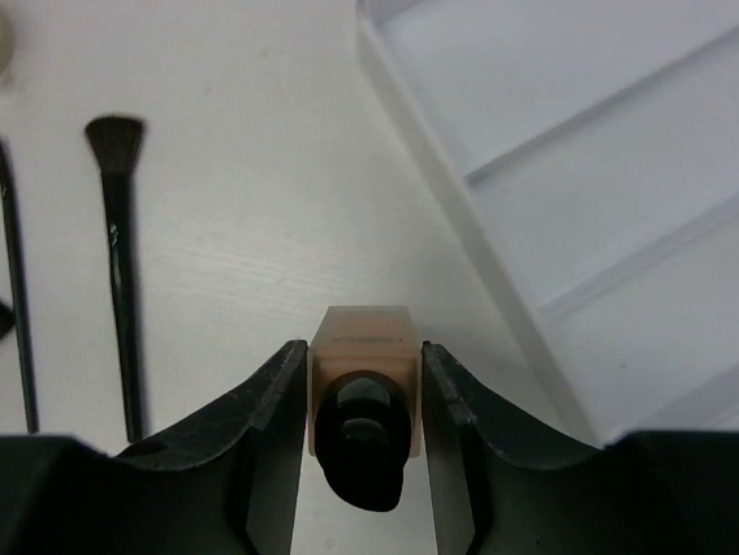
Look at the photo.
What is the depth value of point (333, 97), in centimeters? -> 28.5 cm
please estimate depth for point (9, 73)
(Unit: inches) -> 11.0 in
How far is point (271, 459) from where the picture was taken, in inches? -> 3.6 in
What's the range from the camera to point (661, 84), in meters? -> 0.287 m
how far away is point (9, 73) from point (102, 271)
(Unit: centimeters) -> 12.3 cm
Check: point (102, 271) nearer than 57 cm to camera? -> yes
